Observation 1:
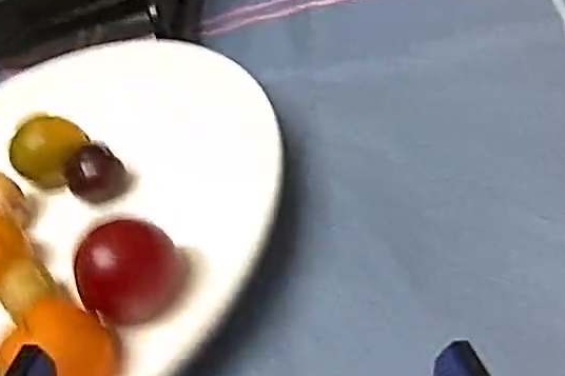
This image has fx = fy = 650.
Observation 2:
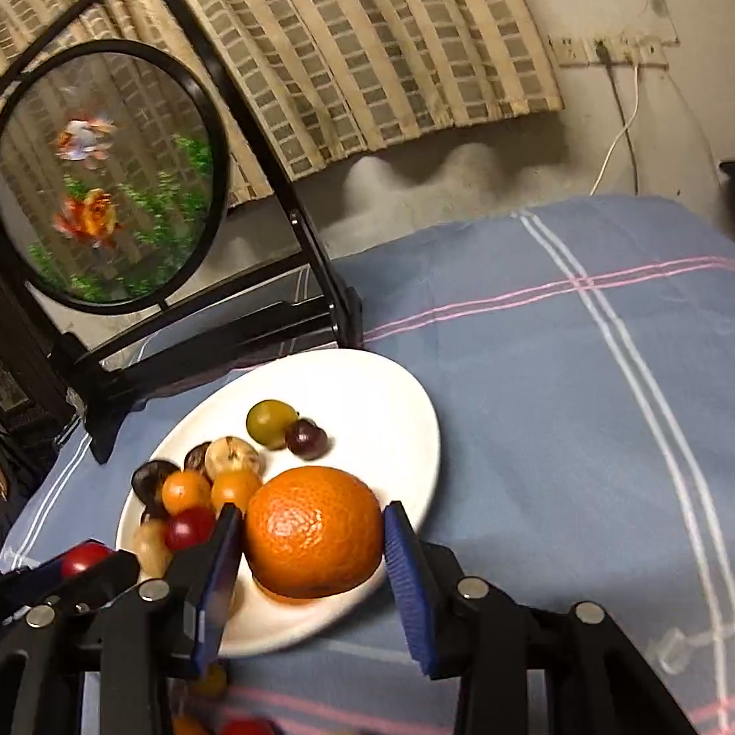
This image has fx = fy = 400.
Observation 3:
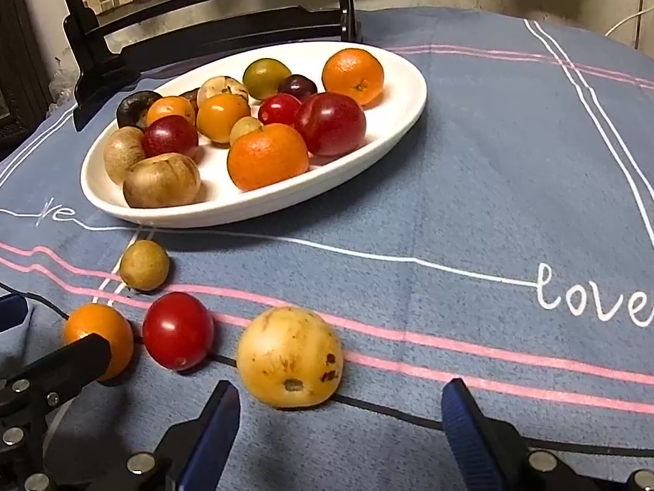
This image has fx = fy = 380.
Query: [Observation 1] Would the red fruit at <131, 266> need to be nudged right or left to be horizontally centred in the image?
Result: right
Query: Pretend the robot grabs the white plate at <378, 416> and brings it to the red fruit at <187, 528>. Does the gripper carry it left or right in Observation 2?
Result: left
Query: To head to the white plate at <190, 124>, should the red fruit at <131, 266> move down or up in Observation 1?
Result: up
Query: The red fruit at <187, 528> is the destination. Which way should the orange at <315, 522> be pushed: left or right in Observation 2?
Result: left
